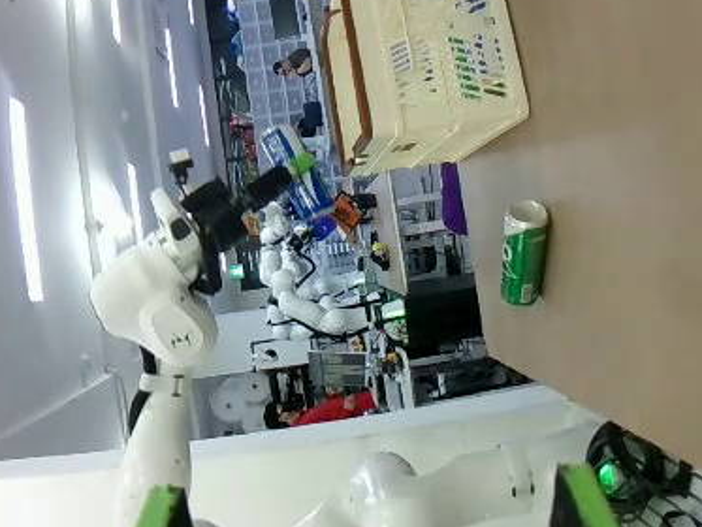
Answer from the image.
The estimated distance from the green can @ (526, 253) to the basket @ (424, 49) is 0.273 metres.
Depth-wise, of the green can @ (526, 253) and the point at (12, 142), the nearer is the green can @ (526, 253).
The range offset of the point at (273, 27) beyond the point at (38, 136) is 2.312 metres.
Seen from the camera, the basket @ (424, 49) lies at a depth of 0.780 metres.
